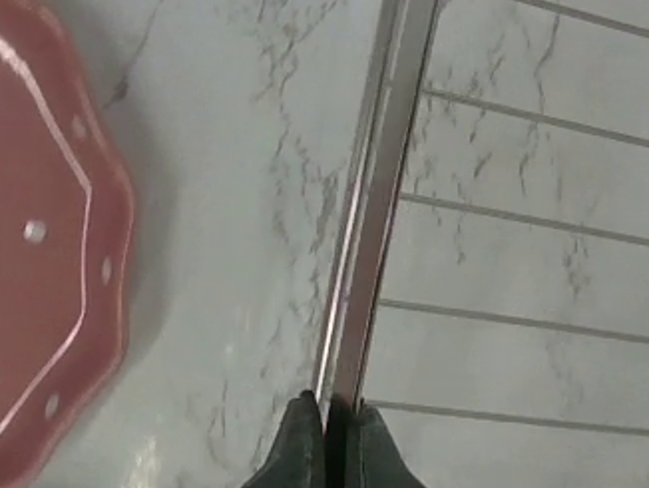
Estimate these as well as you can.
Q: What's the depth of the spot at (217, 309) in this frame?
[a] 11 inches
[b] 7 inches
A: a
Q: What's the depth of the spot at (452, 16) in this frame?
[a] 23 inches
[b] 10 inches
[c] 16 inches
[d] 7 inches
A: b
Q: What's the depth of the spot at (480, 198) in this frame?
[a] 5 inches
[b] 11 inches
A: b
Q: What's the depth of the spot at (488, 234) in this frame?
[a] 47 inches
[b] 23 inches
[c] 11 inches
A: c
Q: What's the depth of the spot at (56, 433) in this frame?
[a] 18 inches
[b] 9 inches
A: b
